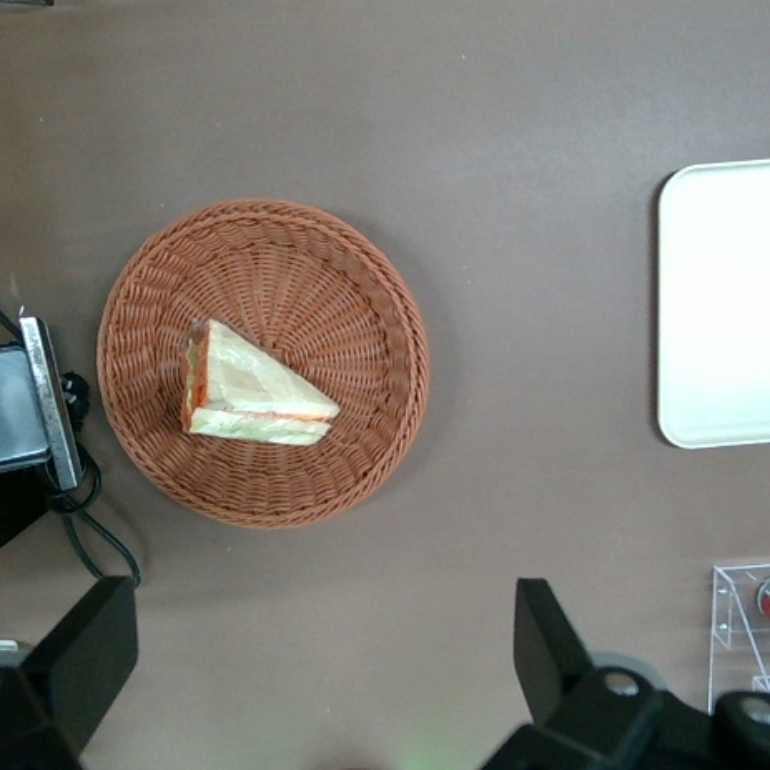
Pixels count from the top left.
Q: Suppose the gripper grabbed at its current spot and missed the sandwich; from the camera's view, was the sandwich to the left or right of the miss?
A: left
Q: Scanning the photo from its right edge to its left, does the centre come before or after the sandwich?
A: before
